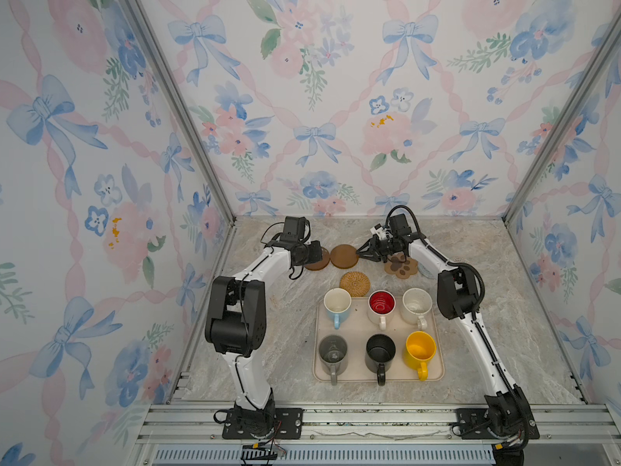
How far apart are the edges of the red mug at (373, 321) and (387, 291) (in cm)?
10.4
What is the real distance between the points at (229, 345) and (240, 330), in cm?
5.3
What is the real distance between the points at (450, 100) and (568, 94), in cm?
34.6
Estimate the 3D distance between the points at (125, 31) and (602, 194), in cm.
129.3
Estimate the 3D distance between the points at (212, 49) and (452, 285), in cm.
89.9
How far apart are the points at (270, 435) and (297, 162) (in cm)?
85.4
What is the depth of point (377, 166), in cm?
108.1
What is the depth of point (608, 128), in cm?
78.9
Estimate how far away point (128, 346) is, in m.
0.691
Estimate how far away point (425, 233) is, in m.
1.180
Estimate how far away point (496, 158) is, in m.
1.051
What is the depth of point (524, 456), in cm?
71.6
